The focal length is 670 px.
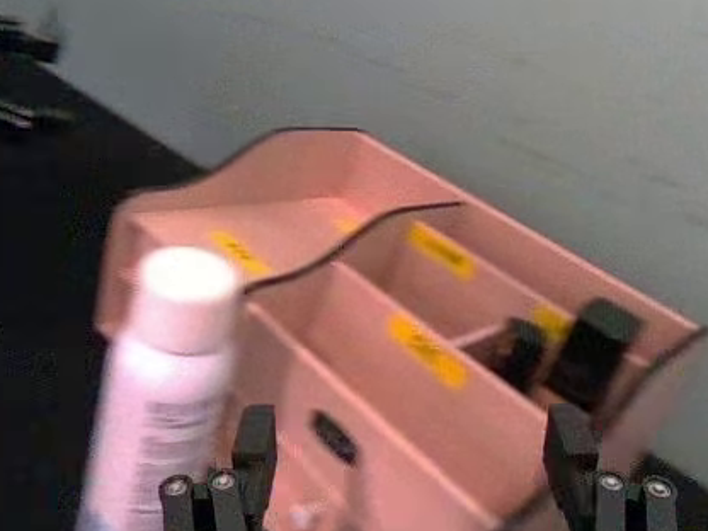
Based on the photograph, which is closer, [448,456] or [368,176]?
[448,456]

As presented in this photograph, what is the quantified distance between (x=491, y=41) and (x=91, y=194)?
0.365 meters

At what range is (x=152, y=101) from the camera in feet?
2.471

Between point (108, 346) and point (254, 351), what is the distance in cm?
13.6

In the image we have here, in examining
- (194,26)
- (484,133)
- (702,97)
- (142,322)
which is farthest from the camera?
(194,26)

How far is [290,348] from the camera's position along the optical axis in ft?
1.034

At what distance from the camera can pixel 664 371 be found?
30.0 cm

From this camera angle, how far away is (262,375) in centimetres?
33.2

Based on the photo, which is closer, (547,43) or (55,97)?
(547,43)

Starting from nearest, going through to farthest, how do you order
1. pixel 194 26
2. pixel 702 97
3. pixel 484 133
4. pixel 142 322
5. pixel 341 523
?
pixel 142 322, pixel 341 523, pixel 702 97, pixel 484 133, pixel 194 26

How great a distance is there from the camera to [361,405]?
0.952ft

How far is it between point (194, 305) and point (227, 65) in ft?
1.633

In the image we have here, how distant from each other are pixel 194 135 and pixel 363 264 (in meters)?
0.400

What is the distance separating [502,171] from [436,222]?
0.120 meters

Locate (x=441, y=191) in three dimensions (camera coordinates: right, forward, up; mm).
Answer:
(60, 450, 50)

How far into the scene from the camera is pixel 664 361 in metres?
0.299

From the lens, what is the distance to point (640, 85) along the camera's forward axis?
1.435 feet

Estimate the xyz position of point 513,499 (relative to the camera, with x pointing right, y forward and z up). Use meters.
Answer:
(0.072, 0.308, -0.105)

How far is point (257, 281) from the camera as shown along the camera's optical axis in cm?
34.4

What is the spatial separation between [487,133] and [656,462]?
0.878ft

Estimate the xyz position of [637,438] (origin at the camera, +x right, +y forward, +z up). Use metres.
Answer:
(0.143, 0.338, -0.087)

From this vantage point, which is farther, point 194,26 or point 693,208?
point 194,26

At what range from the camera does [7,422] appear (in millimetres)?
349
